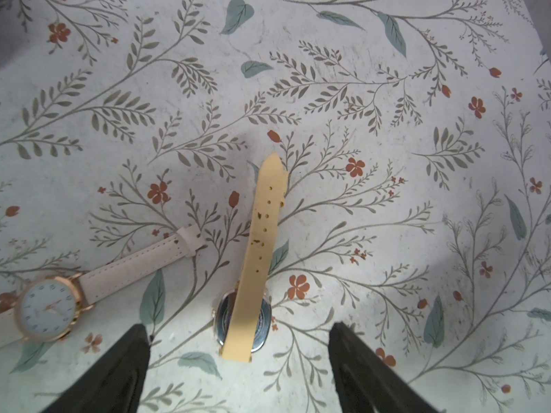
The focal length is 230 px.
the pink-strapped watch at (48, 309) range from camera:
0.11 meters
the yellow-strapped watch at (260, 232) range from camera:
0.14 meters
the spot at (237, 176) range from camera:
0.14 meters
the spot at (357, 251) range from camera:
0.16 meters
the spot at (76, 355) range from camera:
0.11 meters
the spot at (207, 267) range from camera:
0.13 meters
